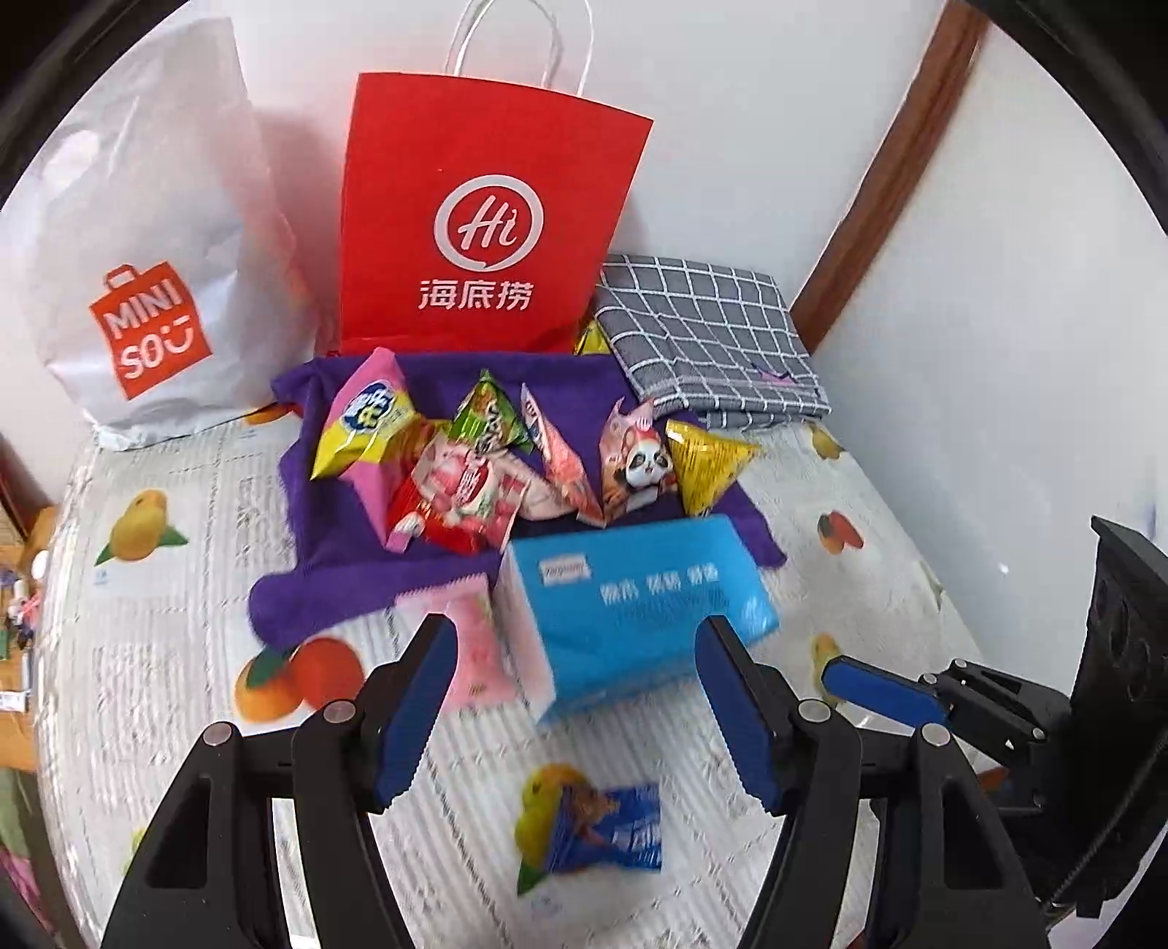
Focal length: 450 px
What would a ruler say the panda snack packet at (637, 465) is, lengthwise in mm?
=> 76
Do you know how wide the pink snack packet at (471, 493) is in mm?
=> 69
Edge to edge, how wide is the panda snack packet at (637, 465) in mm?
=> 54
